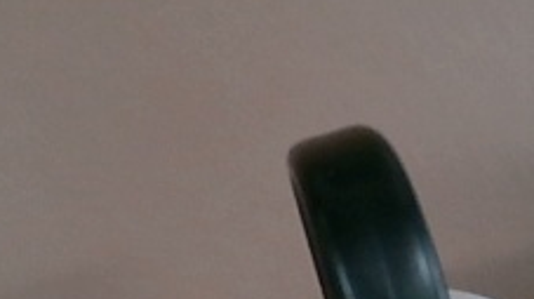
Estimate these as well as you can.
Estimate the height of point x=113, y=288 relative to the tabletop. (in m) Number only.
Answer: 0.000
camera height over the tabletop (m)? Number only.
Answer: 0.350
